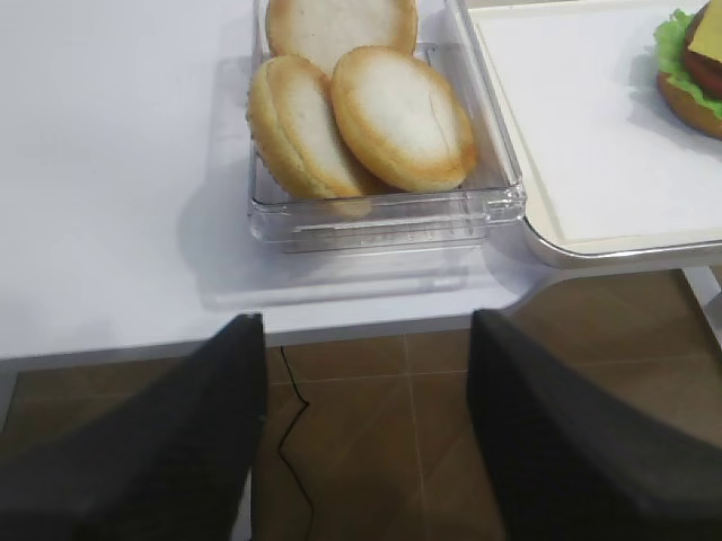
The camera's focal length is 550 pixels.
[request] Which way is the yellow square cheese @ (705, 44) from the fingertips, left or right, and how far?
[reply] Right 20.7 centimetres.
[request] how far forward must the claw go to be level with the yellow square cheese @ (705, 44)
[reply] 24.9 centimetres.
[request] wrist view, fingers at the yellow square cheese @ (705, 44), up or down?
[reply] Up.
